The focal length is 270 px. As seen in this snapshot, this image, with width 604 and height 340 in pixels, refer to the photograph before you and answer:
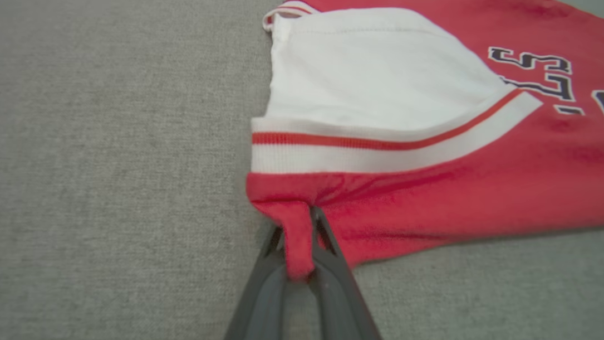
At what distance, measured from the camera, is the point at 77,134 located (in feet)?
0.403

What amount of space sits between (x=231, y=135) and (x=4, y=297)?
99mm

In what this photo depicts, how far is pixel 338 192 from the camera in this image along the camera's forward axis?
0.338ft

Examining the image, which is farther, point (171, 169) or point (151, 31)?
point (151, 31)

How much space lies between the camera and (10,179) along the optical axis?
10.8 cm

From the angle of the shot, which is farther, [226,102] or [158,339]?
[226,102]

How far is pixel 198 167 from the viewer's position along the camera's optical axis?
0.117 m

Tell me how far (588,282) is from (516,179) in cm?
5.1

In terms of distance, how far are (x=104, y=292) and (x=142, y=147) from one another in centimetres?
6.1

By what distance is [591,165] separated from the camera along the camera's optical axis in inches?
5.16

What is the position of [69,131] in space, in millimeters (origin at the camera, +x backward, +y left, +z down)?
(-123, 105, -18)

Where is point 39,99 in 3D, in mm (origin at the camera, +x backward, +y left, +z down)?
(-134, 130, -35)

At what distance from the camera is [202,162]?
0.119 m

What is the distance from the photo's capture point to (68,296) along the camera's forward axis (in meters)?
0.085

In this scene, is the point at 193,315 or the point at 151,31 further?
the point at 151,31

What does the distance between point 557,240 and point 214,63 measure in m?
0.193

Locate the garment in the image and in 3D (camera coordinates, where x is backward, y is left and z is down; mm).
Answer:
(451, 165), at (-118, -65, -2)

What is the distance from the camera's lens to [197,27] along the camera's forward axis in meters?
0.183
